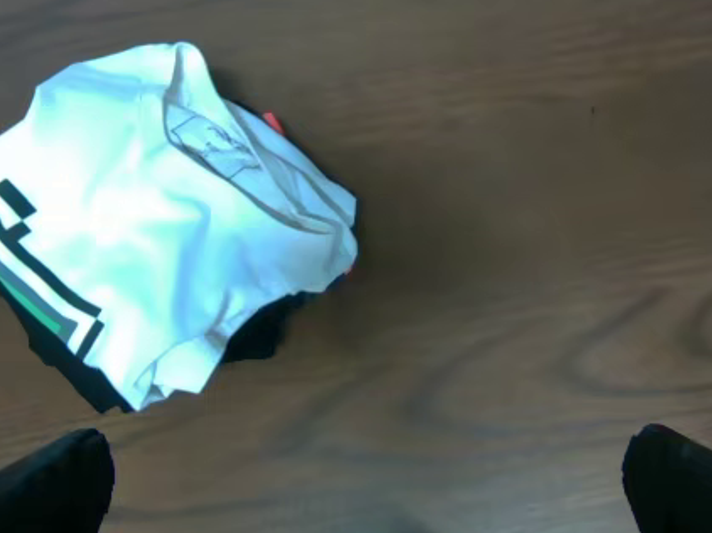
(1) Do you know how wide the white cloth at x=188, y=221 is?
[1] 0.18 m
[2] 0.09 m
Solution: 1
